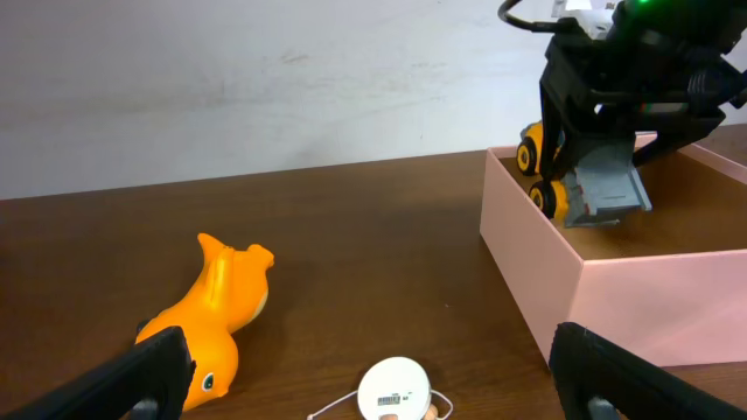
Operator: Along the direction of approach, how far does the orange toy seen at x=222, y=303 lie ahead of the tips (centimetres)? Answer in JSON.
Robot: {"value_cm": 14.8}
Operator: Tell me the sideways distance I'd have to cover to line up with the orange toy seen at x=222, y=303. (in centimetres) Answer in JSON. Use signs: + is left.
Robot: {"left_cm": 11.2}
